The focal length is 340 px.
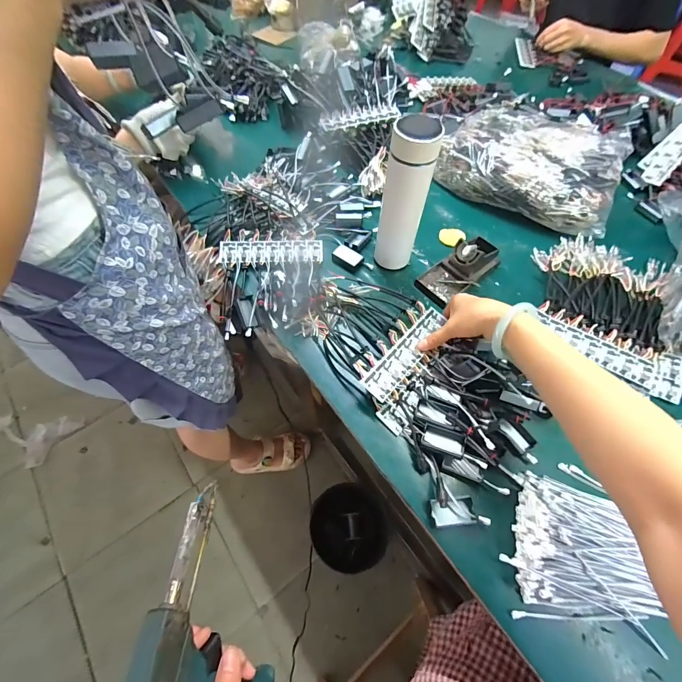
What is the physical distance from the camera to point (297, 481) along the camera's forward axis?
1.126 metres

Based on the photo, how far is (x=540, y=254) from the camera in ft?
1.959

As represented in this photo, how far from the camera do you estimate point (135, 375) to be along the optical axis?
0.447 metres

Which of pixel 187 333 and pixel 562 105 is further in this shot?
pixel 562 105

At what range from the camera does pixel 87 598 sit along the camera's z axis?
0.922 m

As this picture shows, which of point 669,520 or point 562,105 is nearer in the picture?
point 669,520

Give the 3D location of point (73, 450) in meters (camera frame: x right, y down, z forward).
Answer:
(-0.869, 0.357, 1.089)

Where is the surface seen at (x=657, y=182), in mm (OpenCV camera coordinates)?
(660, -332, 700)

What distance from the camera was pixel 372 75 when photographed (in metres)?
0.760

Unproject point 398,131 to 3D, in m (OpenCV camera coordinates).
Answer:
(0.071, -0.256, 0.409)

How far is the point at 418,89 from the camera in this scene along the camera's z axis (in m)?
0.854

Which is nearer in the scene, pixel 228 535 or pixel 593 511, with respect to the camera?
pixel 593 511

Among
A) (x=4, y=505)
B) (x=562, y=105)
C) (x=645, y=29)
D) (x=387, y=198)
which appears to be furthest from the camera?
(x=4, y=505)

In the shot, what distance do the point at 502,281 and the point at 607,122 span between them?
1.774ft

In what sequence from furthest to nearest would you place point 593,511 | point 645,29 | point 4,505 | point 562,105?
point 4,505 → point 645,29 → point 562,105 → point 593,511

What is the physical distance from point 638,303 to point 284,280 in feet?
1.855

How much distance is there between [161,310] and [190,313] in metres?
0.052

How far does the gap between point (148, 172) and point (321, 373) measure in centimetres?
60.3

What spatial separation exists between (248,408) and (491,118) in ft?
3.436

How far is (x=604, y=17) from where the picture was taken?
953 millimetres

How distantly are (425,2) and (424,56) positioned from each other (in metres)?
0.129

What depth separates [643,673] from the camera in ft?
1.080

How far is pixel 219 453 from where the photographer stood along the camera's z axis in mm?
822
